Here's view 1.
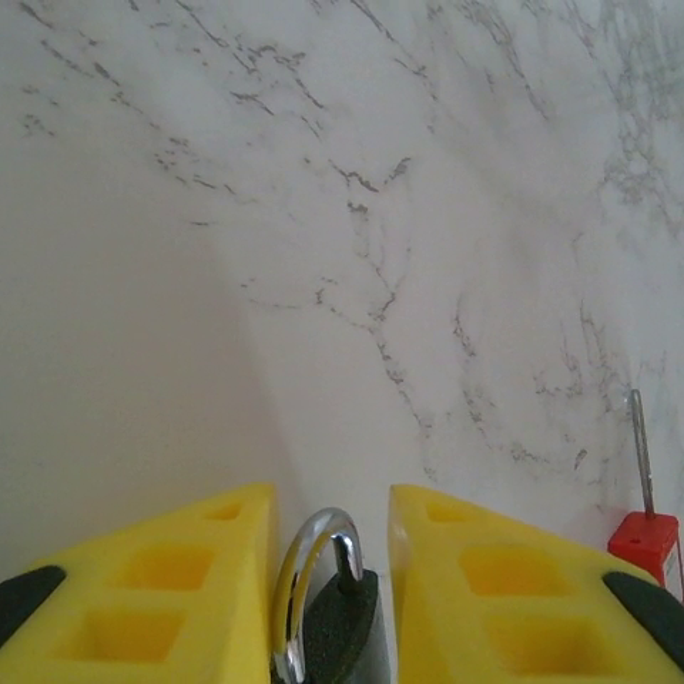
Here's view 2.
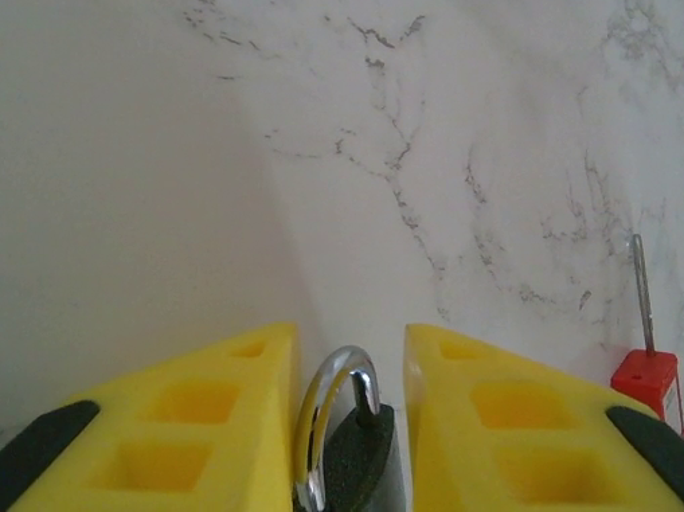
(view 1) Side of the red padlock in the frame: right.
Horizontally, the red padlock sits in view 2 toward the right.
